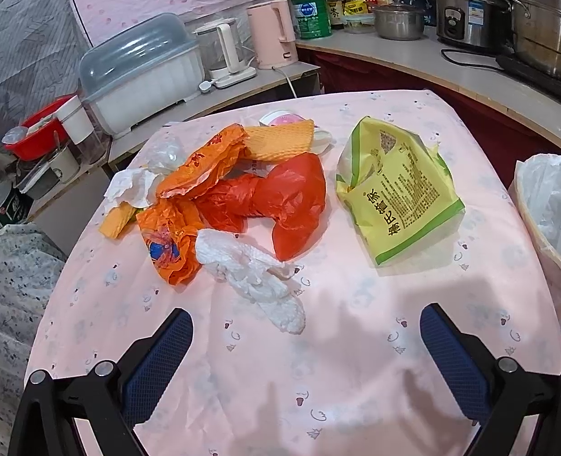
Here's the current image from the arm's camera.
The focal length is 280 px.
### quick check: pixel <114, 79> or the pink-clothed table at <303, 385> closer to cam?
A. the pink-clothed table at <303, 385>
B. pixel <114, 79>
A

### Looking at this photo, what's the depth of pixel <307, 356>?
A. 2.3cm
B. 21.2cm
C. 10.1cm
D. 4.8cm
B

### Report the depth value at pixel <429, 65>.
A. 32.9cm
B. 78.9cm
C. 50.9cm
C

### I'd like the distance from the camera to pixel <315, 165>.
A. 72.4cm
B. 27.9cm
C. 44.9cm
B

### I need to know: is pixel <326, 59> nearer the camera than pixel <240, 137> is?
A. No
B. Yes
A

